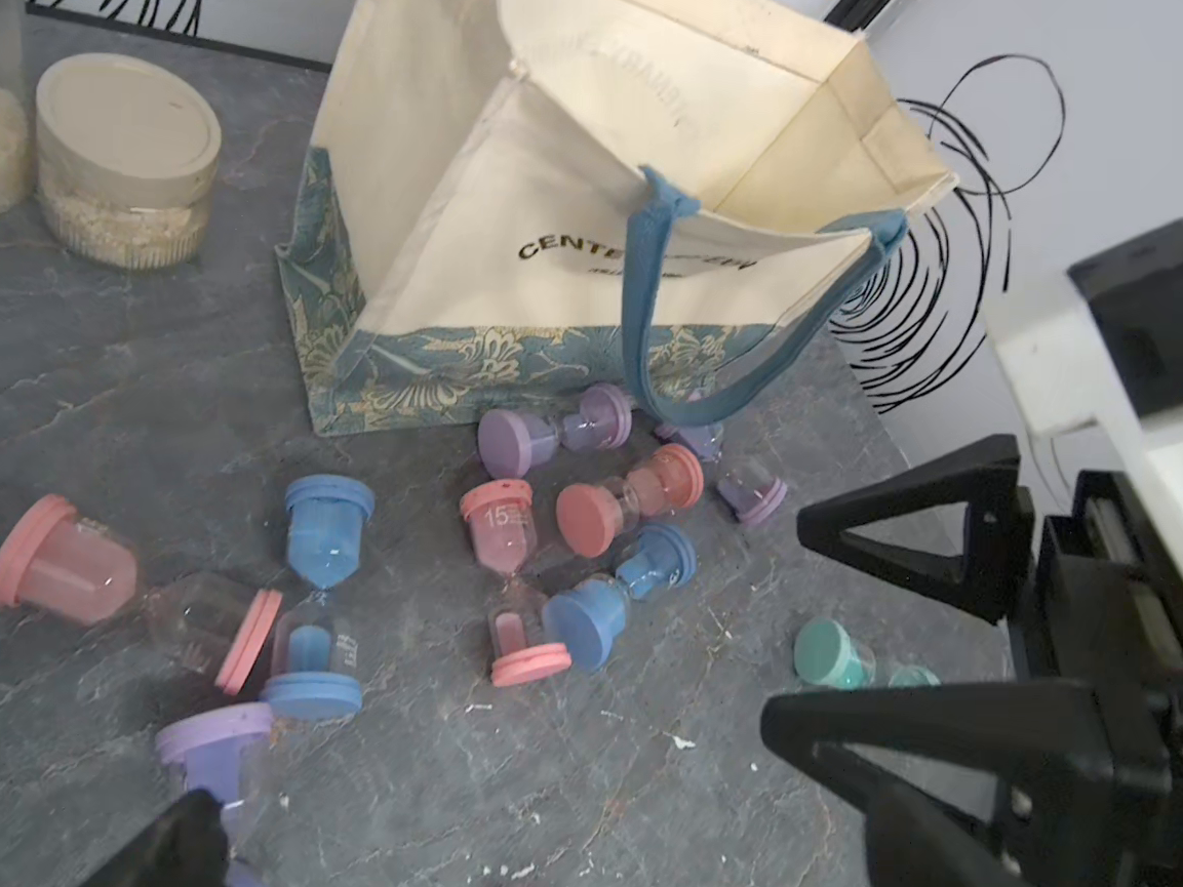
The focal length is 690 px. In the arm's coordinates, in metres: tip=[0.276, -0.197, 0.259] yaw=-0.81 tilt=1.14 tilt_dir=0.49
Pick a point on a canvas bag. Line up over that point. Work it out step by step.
Canvas bag: at (614, 171)
Where the gripper would land: (226, 883)
Error right in the picture: about 0.055 m
Error up in the picture: about 0.211 m
Picture right, in the arm's axes = (cos(yaw), sin(yaw)) = (cos(-0.81), sin(-0.81)) = (0.689, -0.724)
Picture up, in the arm's axes = (-sin(yaw), cos(yaw)) = (0.724, 0.689)
Move = error right * picture right + error up * picture up = 0.055 * (0.689, -0.724) + 0.211 * (0.724, 0.689) = (0.191, 0.106) m
New position = tip + move = (0.276, -0.197) + (0.191, 0.106) = (0.467, -0.091) m
Length of the move = sqrt(0.191^2 + 0.106^2) = 0.218 m
Already lined up (within 0.02 m)? 0.218 >= 0.02, so no
